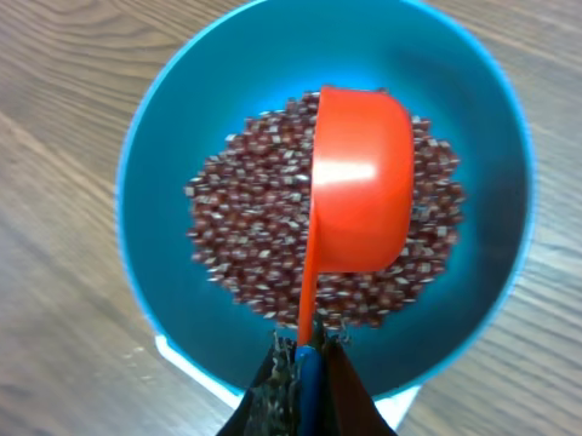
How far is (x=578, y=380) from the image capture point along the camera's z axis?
7.92 inches

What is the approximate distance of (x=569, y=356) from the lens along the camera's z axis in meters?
0.20

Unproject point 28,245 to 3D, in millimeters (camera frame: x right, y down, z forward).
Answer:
(-206, 21, 323)

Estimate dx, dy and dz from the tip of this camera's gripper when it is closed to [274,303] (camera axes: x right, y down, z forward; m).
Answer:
(-0.014, 0.008, 0.104)

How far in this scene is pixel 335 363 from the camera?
0.08 metres

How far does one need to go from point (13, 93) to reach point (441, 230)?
36.5cm

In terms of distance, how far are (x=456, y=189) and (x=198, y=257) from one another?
131 millimetres

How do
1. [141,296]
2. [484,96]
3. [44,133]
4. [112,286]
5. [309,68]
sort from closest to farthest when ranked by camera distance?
[484,96], [141,296], [309,68], [112,286], [44,133]

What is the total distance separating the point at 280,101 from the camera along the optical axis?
8.63 inches

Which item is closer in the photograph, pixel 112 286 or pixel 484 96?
pixel 484 96

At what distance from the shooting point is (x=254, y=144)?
209 millimetres

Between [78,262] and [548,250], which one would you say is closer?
[548,250]

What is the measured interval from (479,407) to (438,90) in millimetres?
175

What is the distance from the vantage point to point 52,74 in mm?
337

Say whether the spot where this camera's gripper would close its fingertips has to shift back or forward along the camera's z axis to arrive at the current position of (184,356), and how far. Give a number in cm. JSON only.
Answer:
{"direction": "forward", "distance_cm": 6.3}

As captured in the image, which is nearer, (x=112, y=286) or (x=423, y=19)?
(x=423, y=19)

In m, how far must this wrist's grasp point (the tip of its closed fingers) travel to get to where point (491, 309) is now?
0.07

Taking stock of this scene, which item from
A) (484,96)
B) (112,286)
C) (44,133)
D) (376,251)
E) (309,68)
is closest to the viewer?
(376,251)

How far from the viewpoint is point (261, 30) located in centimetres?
17.8

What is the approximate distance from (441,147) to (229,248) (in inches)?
4.62

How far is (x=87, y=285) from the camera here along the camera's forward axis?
0.30 m

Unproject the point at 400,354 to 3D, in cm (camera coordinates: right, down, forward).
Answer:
(4.5, 5.6, 15.8)

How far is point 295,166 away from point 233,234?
0.156 feet

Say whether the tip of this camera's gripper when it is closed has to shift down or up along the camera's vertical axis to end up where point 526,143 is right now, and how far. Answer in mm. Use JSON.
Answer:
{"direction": "up", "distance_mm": 60}

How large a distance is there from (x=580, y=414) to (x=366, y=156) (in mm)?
204

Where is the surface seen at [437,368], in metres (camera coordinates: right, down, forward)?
(0.050, 0.052, 0.131)

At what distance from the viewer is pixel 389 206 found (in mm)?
110
